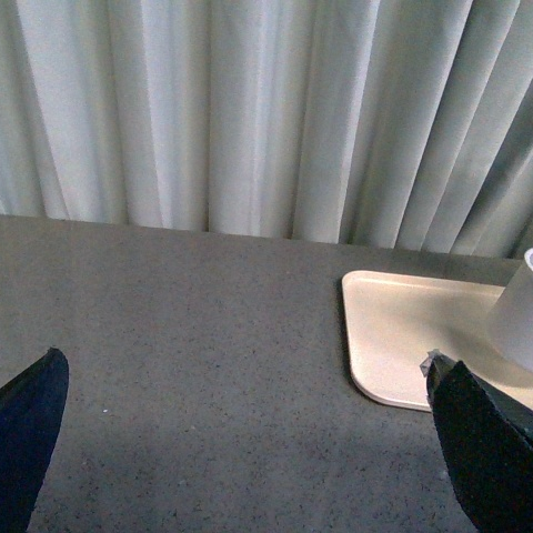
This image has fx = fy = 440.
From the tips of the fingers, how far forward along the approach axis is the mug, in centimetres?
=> 22.5
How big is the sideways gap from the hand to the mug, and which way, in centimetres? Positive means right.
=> 26.2
